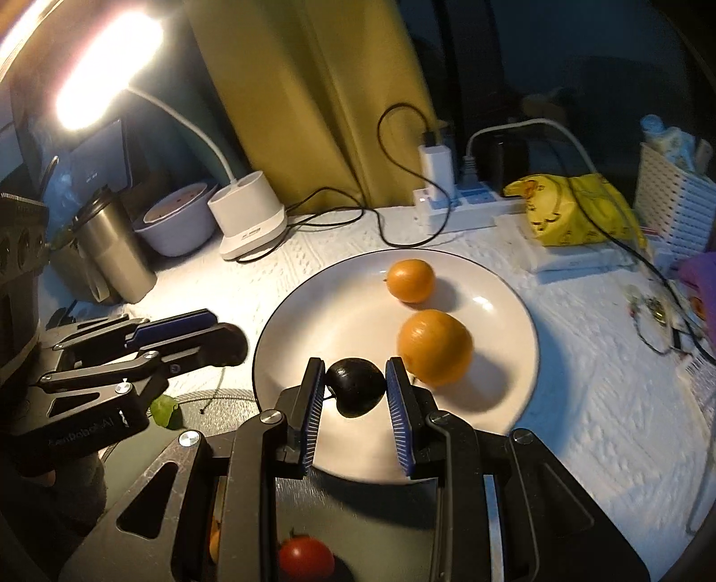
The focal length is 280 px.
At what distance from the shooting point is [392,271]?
202mm

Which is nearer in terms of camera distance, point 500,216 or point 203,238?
point 500,216

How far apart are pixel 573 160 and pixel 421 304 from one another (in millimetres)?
376

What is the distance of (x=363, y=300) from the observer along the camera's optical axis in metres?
0.219

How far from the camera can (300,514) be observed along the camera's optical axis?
0.113 m

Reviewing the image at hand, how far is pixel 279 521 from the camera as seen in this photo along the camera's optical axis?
110 mm

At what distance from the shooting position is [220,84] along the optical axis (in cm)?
24.7

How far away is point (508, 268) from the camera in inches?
8.49

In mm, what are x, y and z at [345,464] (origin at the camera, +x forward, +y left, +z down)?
(113, 4, 81)

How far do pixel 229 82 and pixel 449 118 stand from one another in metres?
0.287

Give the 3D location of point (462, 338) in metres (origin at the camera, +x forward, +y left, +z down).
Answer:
(0.131, -0.055, 0.023)

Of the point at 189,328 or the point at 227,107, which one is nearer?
the point at 189,328

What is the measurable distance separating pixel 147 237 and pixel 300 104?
0.914 ft

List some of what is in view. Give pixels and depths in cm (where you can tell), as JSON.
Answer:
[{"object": "steel tumbler", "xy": [114, 251]}, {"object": "red cherry tomato", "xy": [305, 560]}, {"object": "round grey tray", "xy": [367, 528], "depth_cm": 10.2}, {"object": "green leaf", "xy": [167, 412], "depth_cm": 17.2}, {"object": "white basket", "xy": [676, 197]}, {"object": "yellow bag", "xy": [577, 211], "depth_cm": 16.2}]

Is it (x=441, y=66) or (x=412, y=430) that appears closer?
(x=412, y=430)

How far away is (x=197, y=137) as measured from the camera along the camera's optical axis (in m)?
0.284

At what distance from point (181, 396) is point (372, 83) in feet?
1.162

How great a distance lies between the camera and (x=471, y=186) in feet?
0.934
